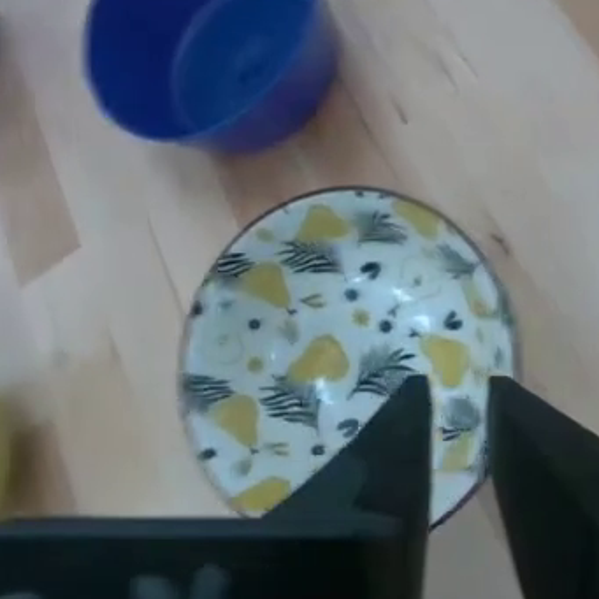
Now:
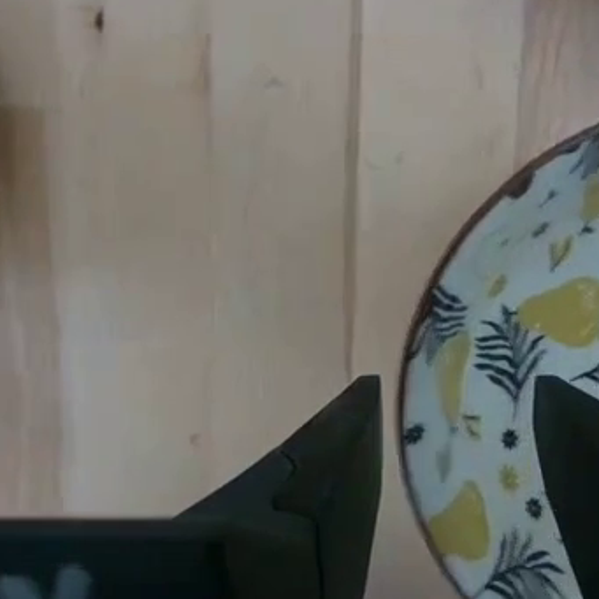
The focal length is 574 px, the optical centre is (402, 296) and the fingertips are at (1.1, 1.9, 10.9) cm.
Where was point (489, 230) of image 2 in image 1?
[200, 339]
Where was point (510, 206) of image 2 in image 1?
[201, 322]
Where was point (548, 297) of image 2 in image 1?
[303, 358]
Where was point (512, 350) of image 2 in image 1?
[298, 398]
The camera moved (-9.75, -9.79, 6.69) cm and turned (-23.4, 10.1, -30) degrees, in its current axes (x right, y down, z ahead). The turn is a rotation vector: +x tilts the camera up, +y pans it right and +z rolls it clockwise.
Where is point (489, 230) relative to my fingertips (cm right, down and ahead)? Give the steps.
In image 1: (200, 339)
Lens distortion: small
With the camera's turn undone = (200, 339) rotated by (23.4, -10.1, 30) degrees = (128, -61)
Parallax in x = 128 - 489 = -361 px
Pixels from centre = 128 - 402 = -274 px
Depth = (focal length * move right - pixels from centre * move ahead) / parallax = (574 * (-9.75) - (-274) * 6.69) / (-361) = (-5596.5 - (-1833.06)) / (-361) = -3763.44 / (-361) = 10.4 cm
Right of the camera = (x - centre x) * depth / focal length = (489 - 402) * 10.4 / 574 = 1.6 cm
Down from the camera = (y - centre y) * depth / focal length = (230 - 296) * 10.4 / 574 = -1.2 cm
Offset = (right, down, depth) - fingertips = (1.6, -1.2, 10.4) - (1.1, 1.9, 10.9) = (0.5, -3.1, -0.5) cm
Between the fingers? no
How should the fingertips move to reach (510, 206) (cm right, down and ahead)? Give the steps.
In image 1: (201, 322)
Lens distortion: small
With the camera's turn undone = (201, 322) rotated by (23.4, -10.1, 30) degrees = (137, -81)
Parallax in x = 137 - 510 = -373 px
Pixels from centre = 137 - 402 = -265 px
Depth = (focal length * move right - pixels from centre * move ahead) / parallax = (574 * (-9.75) - (-265) * 6.69) / (-373) = (-5596.5 - (-1772.85)) / (-373) = -3823.65 / (-373) = 10.3 cm
Right of the camera = (x - centre x) * depth / focal length = (510 - 402) * 10.3 / 574 = 1.9 cm
Down from the camera = (y - centre y) * depth / focal length = (206 - 296) * 10.3 / 574 = -1.6 cm
Offset = (right, down, depth) - fingertips = (1.9, -1.6, 10.3) - (1.1, 1.9, 10.9) = (0.8, -3.5, -0.6) cm
Between the fingers? no
